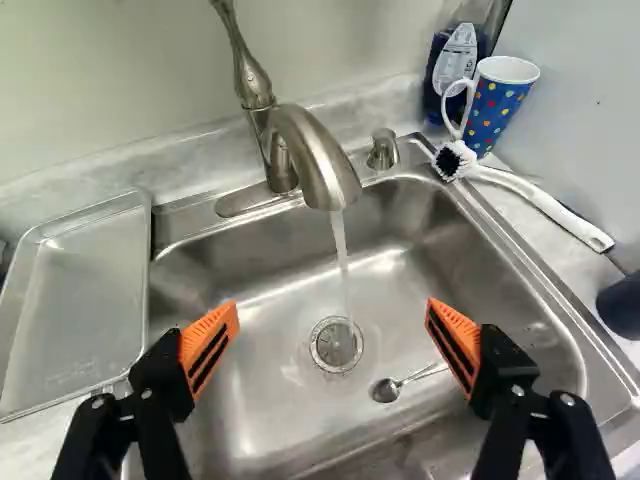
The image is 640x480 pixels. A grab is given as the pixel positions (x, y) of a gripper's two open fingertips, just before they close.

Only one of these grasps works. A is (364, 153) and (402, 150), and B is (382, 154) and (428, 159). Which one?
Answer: A

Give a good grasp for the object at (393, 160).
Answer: [[361, 146], [406, 151]]

